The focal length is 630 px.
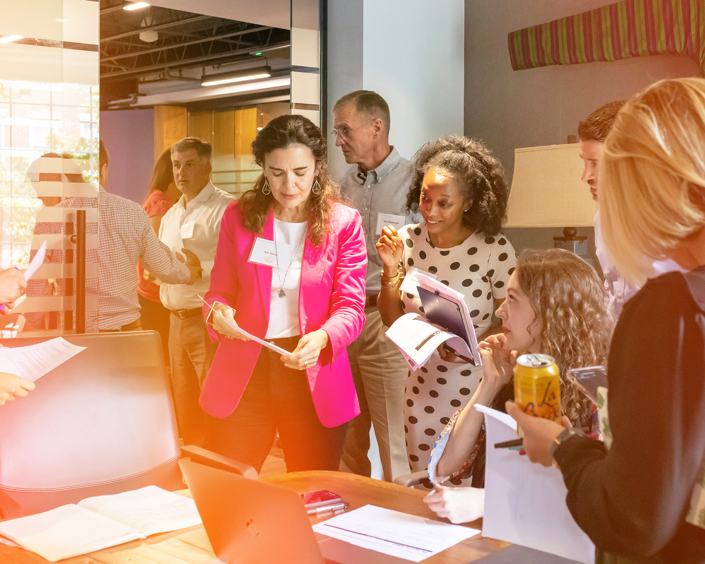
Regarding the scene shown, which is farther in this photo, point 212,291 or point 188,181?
point 188,181

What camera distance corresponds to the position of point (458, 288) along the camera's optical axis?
228cm

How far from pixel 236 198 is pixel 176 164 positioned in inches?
12.6

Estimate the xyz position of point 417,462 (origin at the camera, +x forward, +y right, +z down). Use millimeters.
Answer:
(2299, 236, 656)

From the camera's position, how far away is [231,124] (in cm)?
304

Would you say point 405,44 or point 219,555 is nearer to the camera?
point 219,555

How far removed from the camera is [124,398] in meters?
1.73

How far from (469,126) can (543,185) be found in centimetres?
115

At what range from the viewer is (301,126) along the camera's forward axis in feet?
6.73

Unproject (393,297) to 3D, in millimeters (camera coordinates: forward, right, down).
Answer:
(2363, 154, 57)

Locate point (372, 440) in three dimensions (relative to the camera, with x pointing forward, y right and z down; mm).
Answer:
(3232, 102, 810)

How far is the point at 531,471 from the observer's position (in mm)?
1022

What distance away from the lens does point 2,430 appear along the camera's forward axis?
1.56 m

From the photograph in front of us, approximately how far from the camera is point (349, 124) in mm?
2869

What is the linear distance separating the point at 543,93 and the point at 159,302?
2.15 metres

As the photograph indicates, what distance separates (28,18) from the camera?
7.69ft

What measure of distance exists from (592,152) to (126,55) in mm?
1944

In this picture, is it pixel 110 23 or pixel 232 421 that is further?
pixel 110 23

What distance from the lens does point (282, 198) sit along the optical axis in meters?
2.06

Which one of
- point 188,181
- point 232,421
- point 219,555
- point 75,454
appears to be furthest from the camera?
point 188,181

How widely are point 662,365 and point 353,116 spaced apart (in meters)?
2.35

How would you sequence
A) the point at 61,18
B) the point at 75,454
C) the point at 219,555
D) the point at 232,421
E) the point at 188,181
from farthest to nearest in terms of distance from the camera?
the point at 188,181 → the point at 61,18 → the point at 232,421 → the point at 75,454 → the point at 219,555

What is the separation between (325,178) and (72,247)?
3.45ft
